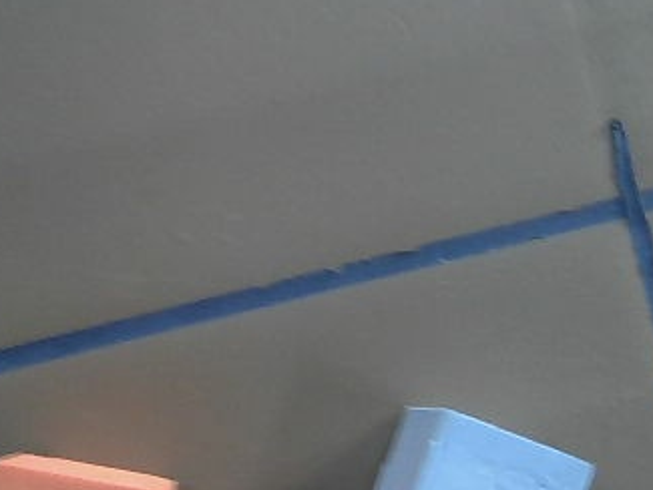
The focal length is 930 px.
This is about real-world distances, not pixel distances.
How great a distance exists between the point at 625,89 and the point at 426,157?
0.095 metres

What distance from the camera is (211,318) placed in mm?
390

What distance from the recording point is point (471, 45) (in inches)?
16.66

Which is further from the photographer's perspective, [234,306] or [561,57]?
[561,57]

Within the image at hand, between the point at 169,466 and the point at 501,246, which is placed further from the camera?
the point at 501,246

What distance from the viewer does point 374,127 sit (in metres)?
0.412

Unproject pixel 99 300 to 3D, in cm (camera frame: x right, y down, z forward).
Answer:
(-9.5, 2.3, 38.5)

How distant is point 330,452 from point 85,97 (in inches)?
7.21

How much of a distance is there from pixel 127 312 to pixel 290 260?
2.84 inches

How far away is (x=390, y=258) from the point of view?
403mm

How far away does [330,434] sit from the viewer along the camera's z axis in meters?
0.388

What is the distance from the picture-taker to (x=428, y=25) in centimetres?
42.2

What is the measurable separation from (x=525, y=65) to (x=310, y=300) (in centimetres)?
14.1

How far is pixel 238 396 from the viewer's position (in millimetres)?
386

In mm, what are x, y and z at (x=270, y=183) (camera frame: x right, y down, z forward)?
(-24, -26, 402)

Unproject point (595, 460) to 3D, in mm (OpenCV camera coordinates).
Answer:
(114, 92, 400)

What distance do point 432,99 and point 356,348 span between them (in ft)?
0.373

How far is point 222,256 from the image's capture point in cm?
39.5

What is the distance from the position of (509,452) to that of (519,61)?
17.9 cm

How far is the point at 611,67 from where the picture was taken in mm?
430
